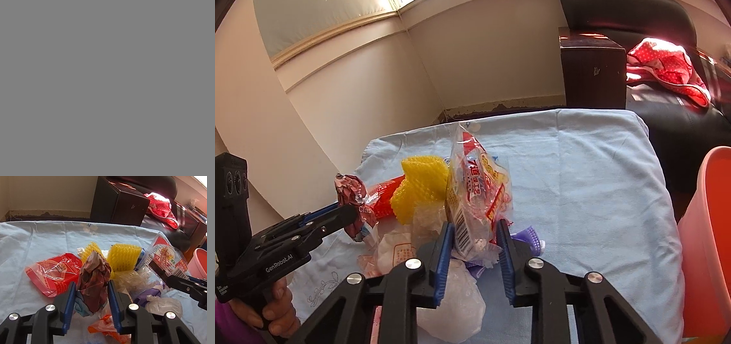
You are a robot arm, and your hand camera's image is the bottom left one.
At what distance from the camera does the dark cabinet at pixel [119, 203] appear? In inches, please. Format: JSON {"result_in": 22}
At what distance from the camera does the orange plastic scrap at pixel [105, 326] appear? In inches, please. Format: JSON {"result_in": 5}
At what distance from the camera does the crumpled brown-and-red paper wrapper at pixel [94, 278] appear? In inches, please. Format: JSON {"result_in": 4}
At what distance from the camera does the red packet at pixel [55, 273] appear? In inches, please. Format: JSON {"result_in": 7}
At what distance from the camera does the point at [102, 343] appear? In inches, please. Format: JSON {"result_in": 6}
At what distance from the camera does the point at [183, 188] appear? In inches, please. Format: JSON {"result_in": 50}
